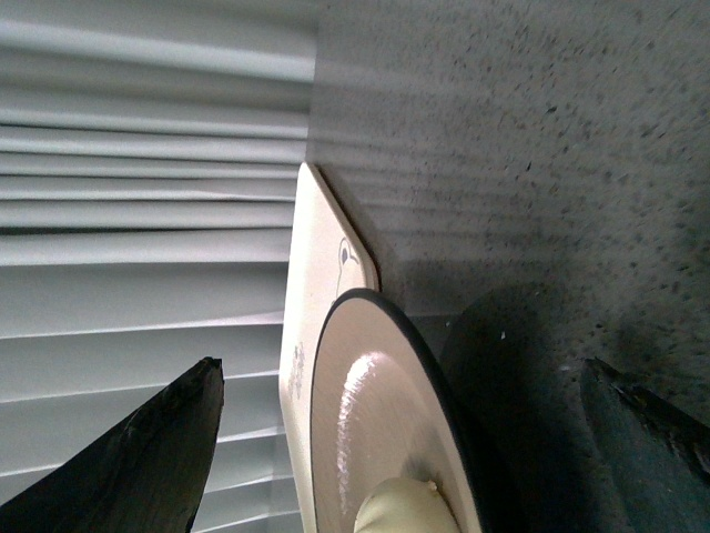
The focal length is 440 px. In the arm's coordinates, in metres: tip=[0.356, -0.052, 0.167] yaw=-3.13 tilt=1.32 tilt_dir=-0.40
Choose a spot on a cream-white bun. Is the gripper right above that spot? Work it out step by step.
Cream-white bun: pixel (403, 504)
Where the gripper would land: (652, 348)
Gap right in the image ≈ -0.061 m
Gap up in the image ≈ -0.080 m
Image right, in the arm's axes = (cos(yaw), sin(yaw)) = (cos(-3.13), sin(-3.13)) = (-1.000, -0.012)
Image up, in the arm's axes = (-sin(yaw), cos(yaw)) = (0.012, -1.000)
Move = gap right · image right + gap up · image up = -0.061 · (-1.000, -0.012) + (-0.080) · (0.012, -1.000) = (0.060, 0.081) m
New position = tip + move = (0.356, -0.052) + (0.060, 0.081) = (0.416, 0.029) m
Distance to move = √(0.060² + 0.081²) = 0.101 m
Lined up (within 0.02 m)? 0.101 ≥ 0.02, so no
